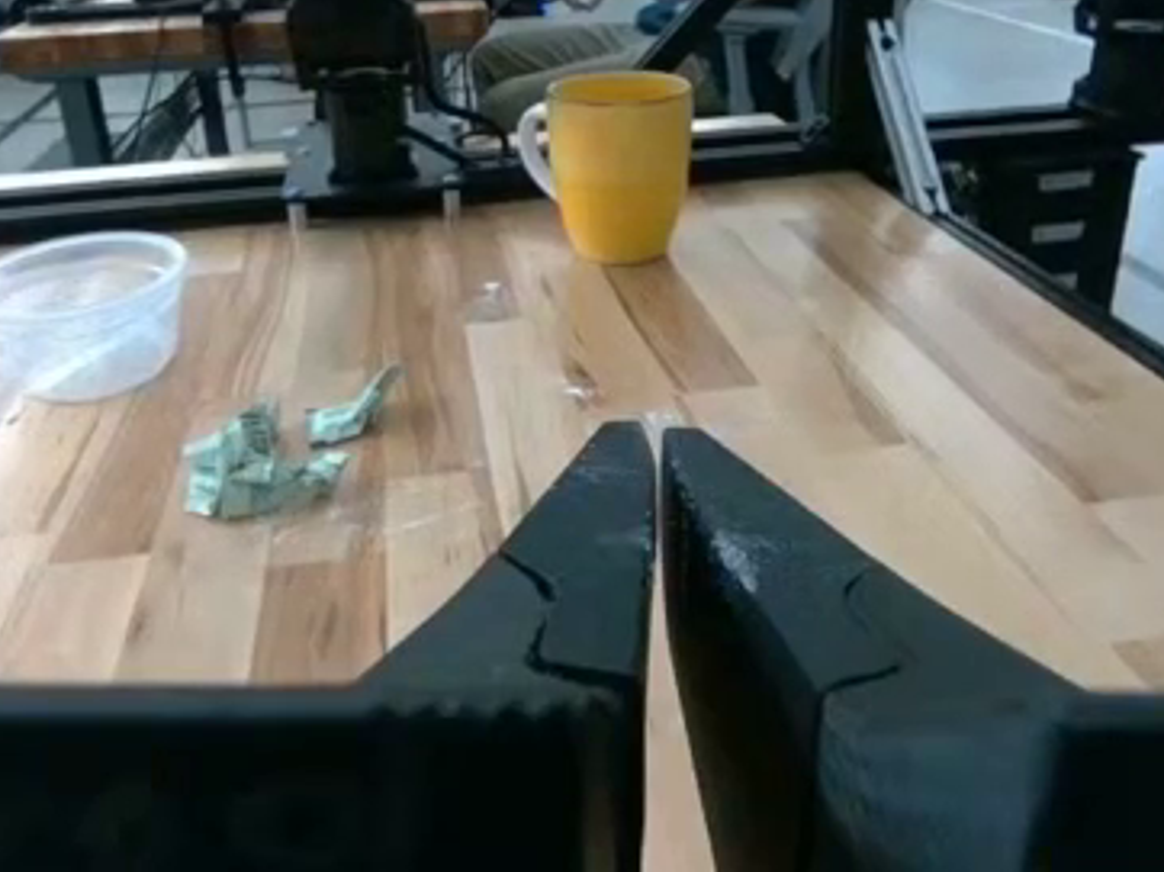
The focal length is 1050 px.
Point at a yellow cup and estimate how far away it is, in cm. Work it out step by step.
Position in the image: (609, 175)
Edge pixels: (606, 75), (606, 262)
Apparent size = 262 - 75 = 187 px
Real size: about 11.3 cm
Depth = focal length * real size / apparent size = 1050 * 11.3 / 187 = 63.4 cm
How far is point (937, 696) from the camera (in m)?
0.057
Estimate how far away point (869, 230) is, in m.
0.670
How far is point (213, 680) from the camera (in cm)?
33.0
